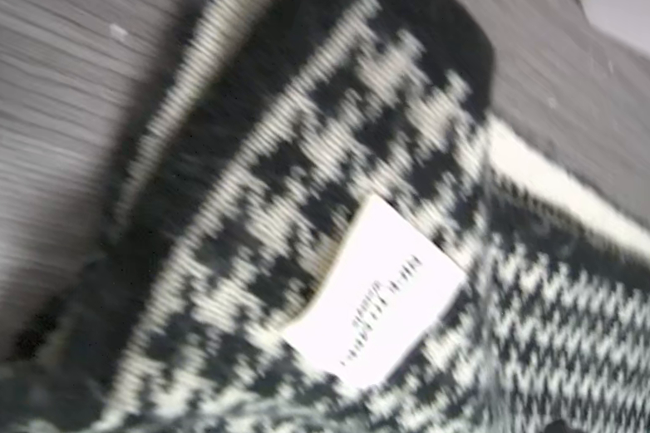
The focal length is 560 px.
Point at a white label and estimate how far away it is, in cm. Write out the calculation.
Position in the image: (387, 290)
Opposite edges: (330, 373), (420, 232)
Apparent size = √((420 − 330)² + (373 − 232)²) = 167 px
Real size ≈ 4.9 cm
Depth = focal length × real size / apparent size = 560 × 4.9 / 167 = 16.4 cm
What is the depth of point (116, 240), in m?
0.16
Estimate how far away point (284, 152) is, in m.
0.15
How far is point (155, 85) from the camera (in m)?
0.16
